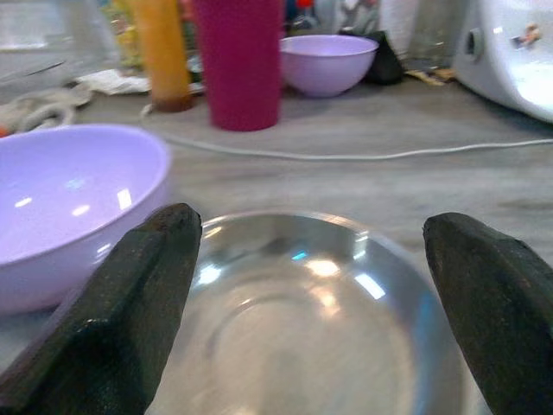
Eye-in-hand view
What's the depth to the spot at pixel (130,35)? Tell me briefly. 560 millimeters, roughly.
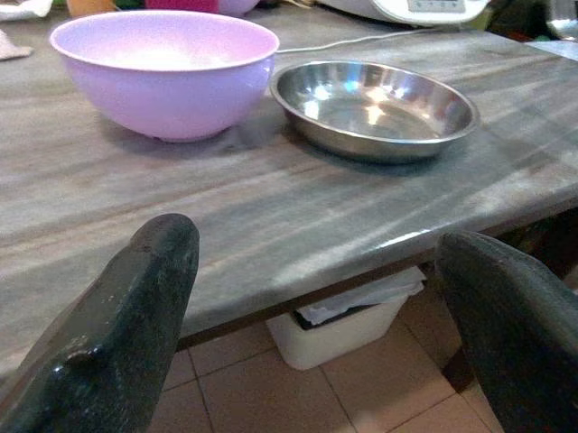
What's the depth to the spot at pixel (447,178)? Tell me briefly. 256 millimeters, roughly.
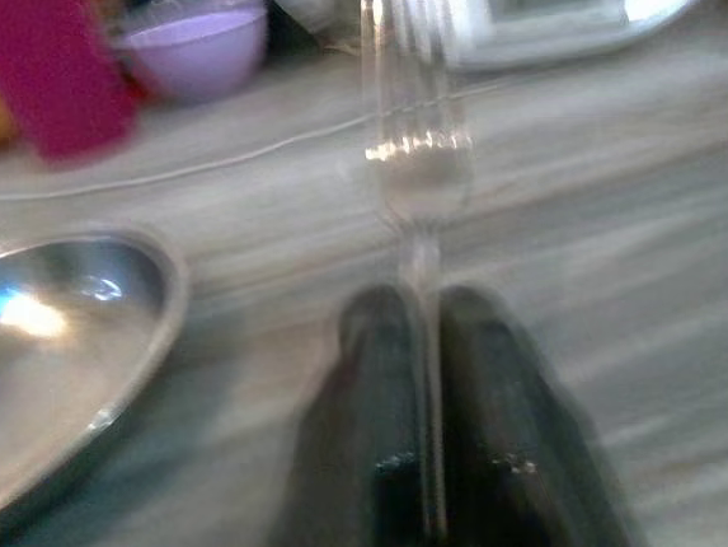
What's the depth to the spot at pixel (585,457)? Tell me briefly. 60 millimeters, roughly.
